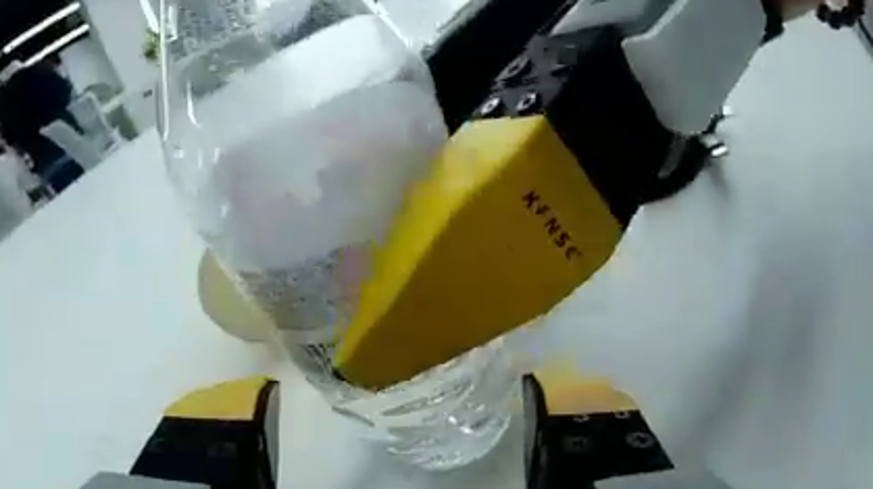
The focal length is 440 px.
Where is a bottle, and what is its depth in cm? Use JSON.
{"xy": [298, 113], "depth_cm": 6.3}
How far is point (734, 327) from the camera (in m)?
0.12
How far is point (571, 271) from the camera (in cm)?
6.4
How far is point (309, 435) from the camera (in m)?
0.15
